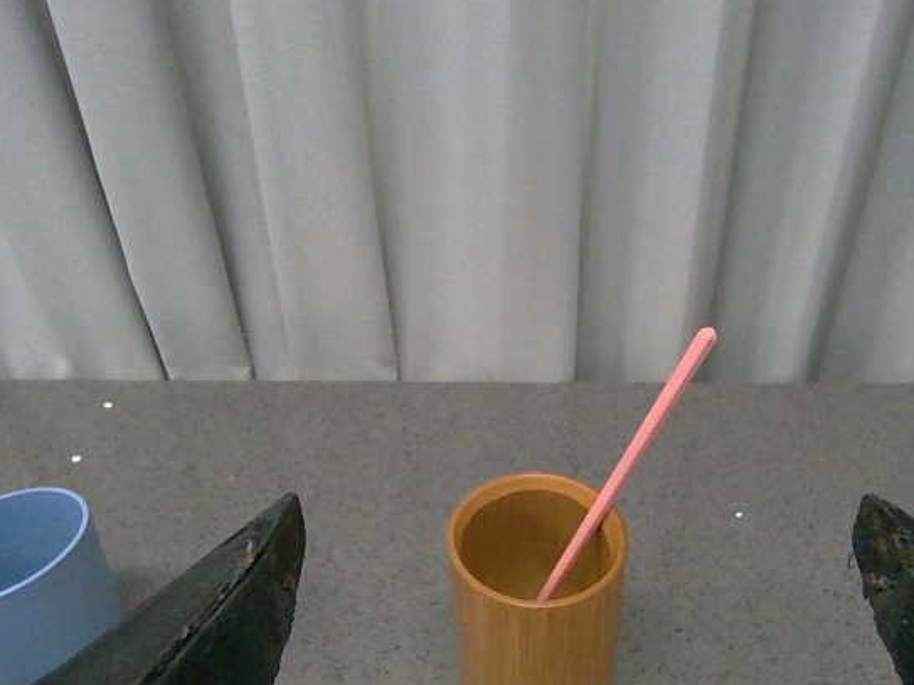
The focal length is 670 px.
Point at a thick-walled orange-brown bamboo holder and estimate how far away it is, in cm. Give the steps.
Position in the image: (534, 660)
Edges: (455, 615), (618, 615)
Size in pixels = 618 − 455 = 163 px
Real size ≈ 7.2 cm
Distance = focal length × real size ÷ size in pixels = 670 × 7.2 ÷ 163 = 29.6 cm
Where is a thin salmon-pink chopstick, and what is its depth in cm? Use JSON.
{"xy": [702, 344], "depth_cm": 28.4}
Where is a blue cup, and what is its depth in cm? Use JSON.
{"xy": [44, 589], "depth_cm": 31.8}
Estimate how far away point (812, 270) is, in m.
0.589
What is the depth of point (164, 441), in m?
0.559
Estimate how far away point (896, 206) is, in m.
0.595
